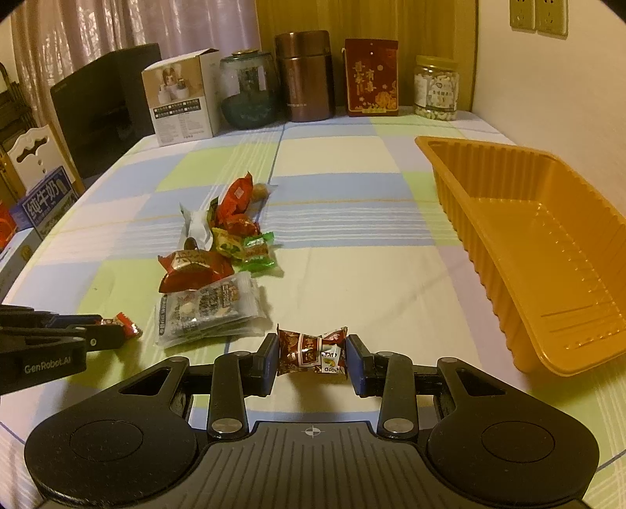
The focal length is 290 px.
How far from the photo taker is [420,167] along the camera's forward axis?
1.196 ft

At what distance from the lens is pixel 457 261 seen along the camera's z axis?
0.23 meters

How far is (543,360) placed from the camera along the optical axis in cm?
9.7

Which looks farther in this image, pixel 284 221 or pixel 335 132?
pixel 335 132

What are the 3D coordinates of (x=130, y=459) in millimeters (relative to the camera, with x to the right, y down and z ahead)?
(-35, 36, 40)

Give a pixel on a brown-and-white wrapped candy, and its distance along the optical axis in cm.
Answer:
(310, 350), 13.6 cm

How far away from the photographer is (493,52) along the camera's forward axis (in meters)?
0.41

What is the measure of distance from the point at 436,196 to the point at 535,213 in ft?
0.45

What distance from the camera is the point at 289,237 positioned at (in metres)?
0.28

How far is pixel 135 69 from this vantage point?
599 mm

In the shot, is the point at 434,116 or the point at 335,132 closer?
the point at 335,132

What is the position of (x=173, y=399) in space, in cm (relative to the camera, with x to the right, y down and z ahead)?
(-3.7, 3.4, 6.6)

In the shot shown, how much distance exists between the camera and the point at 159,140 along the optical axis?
0.53 meters

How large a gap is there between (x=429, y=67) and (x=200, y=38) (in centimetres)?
124.6

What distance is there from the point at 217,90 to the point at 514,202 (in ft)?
1.86

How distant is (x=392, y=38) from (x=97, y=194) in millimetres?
688

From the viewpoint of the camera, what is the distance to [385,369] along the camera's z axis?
0.10m

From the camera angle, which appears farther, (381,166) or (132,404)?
(381,166)
